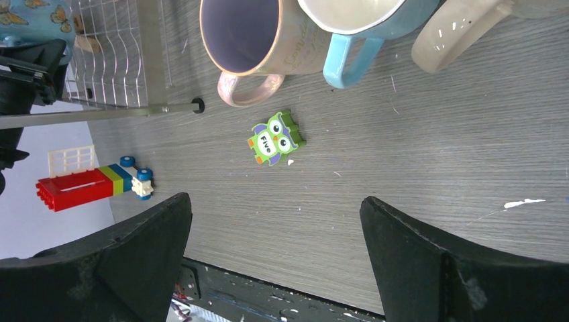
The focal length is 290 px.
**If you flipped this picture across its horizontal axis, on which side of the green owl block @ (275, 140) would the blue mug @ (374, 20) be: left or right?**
Right.

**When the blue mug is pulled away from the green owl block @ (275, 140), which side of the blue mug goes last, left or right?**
Left.

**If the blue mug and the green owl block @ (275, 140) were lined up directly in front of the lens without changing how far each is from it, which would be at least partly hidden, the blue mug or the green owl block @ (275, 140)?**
The green owl block.

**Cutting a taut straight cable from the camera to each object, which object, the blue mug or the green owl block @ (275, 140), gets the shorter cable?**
The blue mug.

